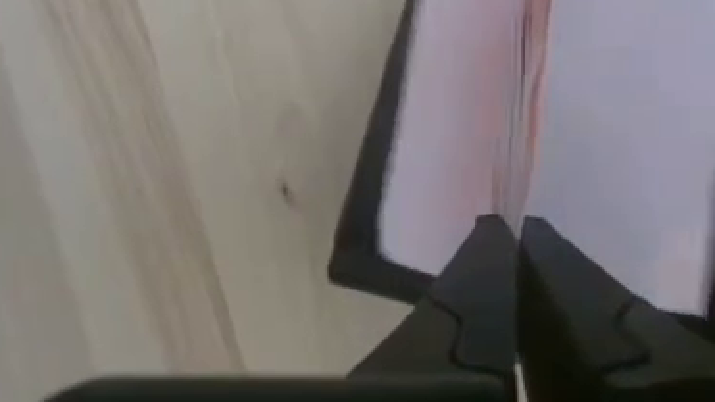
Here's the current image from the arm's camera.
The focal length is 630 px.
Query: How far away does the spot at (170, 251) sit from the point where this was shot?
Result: around 22.2 centimeters
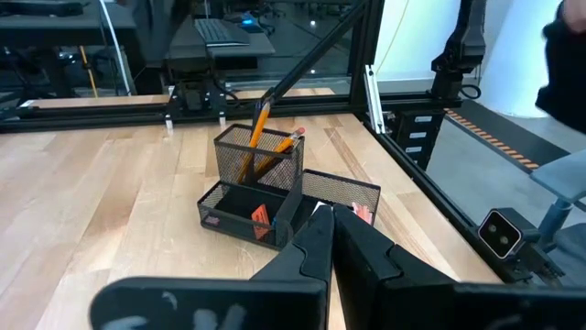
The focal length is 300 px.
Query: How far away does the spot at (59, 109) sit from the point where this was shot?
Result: around 62.6 centimeters
